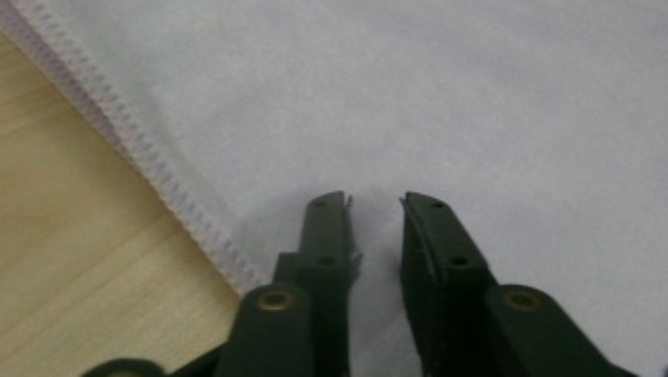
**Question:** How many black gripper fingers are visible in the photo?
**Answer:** Two fingers

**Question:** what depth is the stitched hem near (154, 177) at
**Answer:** 9.2 centimetres

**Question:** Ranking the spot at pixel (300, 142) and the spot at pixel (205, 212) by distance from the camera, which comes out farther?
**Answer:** The spot at pixel (300, 142)

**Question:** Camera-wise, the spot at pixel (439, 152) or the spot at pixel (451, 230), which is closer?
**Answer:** The spot at pixel (451, 230)

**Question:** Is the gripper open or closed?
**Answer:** The gripper is open, with a gap between its fingertips.

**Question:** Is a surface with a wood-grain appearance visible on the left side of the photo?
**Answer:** Yes, it is.

